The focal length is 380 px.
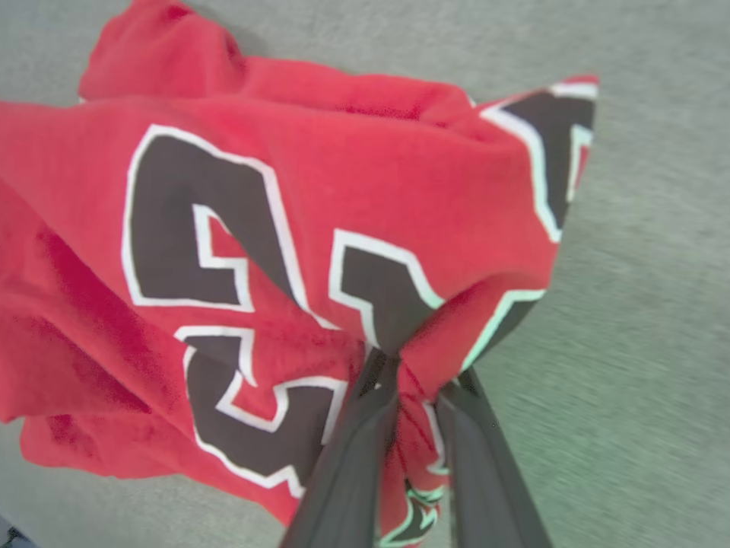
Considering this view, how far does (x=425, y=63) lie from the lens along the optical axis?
13.0 cm

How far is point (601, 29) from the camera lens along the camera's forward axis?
11.5 cm

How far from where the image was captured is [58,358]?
5.43 inches

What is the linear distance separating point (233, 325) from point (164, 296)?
1.7 centimetres

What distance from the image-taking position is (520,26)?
4.80 inches

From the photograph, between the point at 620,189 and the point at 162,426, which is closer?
the point at 620,189

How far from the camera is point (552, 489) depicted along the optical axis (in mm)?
118

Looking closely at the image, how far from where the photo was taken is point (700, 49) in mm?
107

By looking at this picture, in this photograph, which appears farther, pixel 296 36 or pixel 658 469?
pixel 296 36

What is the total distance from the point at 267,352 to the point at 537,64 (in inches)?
4.91

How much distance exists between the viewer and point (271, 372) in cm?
9.6

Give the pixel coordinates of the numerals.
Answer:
(211, 227)

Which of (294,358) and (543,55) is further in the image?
(543,55)

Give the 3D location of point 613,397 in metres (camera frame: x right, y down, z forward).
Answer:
(0.080, 0.040, 0.112)

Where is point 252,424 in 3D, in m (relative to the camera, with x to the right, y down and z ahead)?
(-0.028, 0.038, 0.099)

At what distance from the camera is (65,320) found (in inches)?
5.12

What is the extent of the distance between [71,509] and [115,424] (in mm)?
93

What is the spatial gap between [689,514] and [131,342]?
0.635ft
